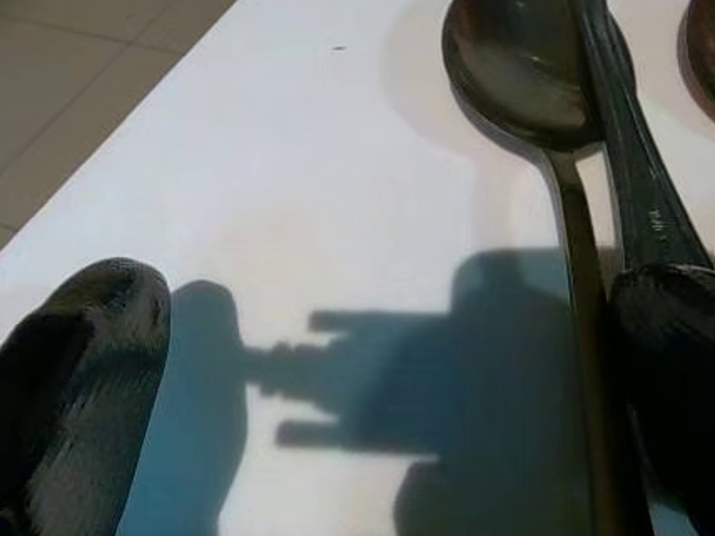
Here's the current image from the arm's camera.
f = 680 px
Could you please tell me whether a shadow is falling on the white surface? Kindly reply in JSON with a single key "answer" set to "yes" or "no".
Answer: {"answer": "yes"}
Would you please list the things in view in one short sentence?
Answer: There are dark metal utensils including a spoon, a white surface with a shadow on it, a tiled floor and two dark gripper fingers.
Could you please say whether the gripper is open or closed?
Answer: It is open.
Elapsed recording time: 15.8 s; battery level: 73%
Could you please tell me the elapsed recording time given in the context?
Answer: 15.8 s
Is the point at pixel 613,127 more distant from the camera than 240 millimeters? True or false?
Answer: false
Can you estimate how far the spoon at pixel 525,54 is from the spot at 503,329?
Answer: about 61 millimeters
